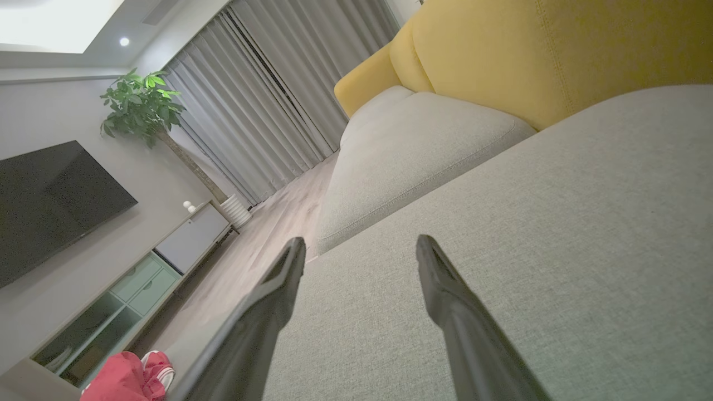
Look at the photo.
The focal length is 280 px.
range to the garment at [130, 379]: 38.2 cm.
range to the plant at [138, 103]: 265.1 cm.
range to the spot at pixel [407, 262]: 30.9 cm.
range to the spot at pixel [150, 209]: 269.0 cm.
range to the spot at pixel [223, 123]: 360.8 cm.
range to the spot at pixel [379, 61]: 244.0 cm.
